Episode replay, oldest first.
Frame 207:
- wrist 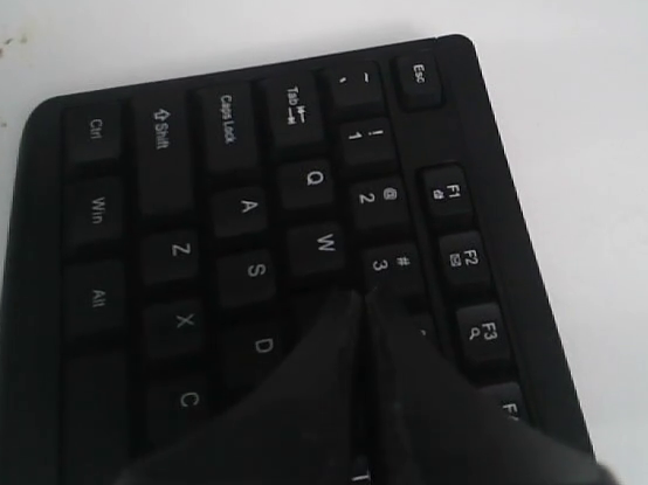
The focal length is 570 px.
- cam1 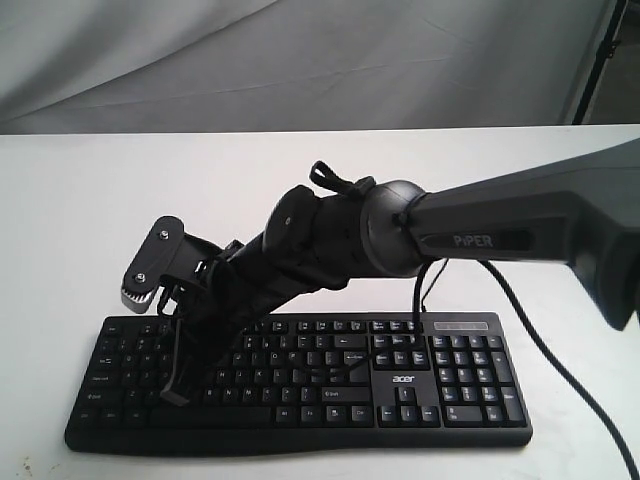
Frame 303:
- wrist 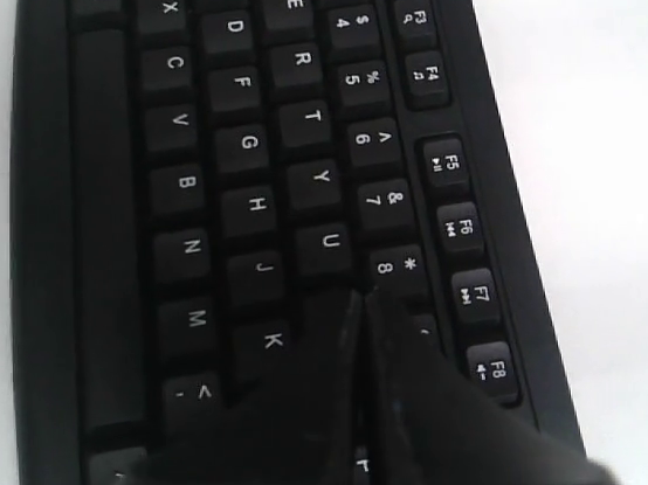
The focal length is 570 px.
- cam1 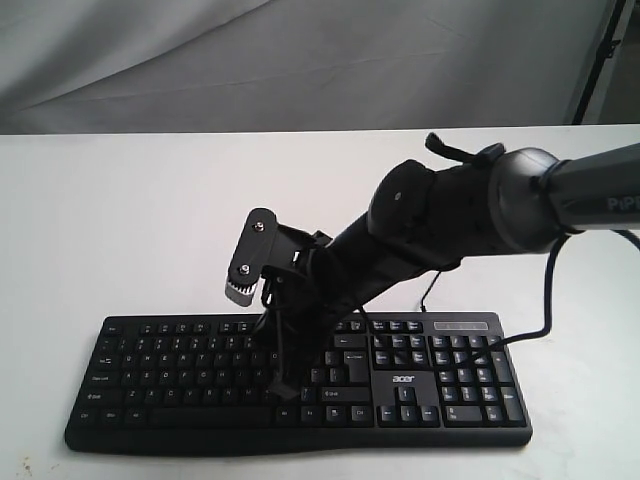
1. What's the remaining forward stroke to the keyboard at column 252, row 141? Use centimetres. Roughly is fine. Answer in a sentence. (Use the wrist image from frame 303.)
The approach-axis offset between the TCP and the keyboard at column 252, row 141 is 6 cm.
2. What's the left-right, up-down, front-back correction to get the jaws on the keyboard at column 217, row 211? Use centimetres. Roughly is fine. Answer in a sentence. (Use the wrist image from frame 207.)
Your fingertips get to the keyboard at column 217, row 211 if you move the hand 4 cm to the left, 2 cm up and 5 cm forward.
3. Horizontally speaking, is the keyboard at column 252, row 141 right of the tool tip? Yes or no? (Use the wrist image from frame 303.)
no
